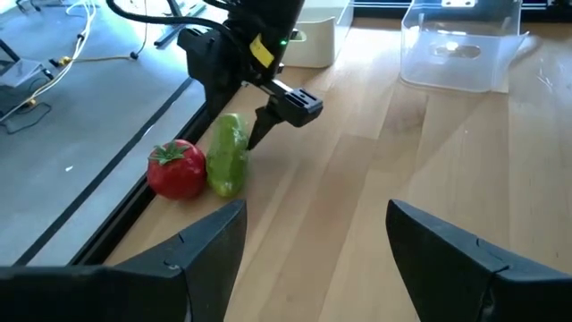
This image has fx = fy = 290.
What's the left-right separation from the fingertips to the red tomato?
A) 13.3 cm right B) 13.3 cm left
B
What's the left-right separation from the fingertips to the green pod?
A) 8.1 cm right B) 8.1 cm left
B
By how much should the gripper move forward to bring its tips level with the red tomato?
A) 52.6 cm B) 32.0 cm C) 19.4 cm D) 11.8 cm
C
